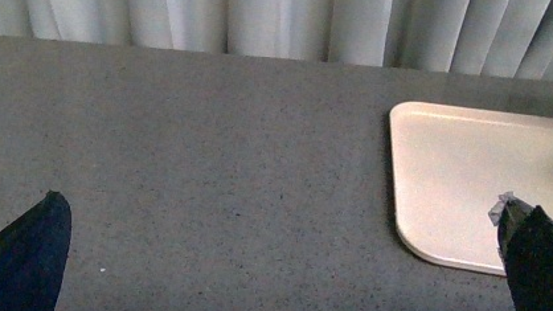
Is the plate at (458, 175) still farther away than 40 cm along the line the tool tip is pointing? No.
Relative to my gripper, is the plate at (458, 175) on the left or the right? Right.
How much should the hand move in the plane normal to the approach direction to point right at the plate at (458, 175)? Right by 20.2 cm and down by 23.5 cm.
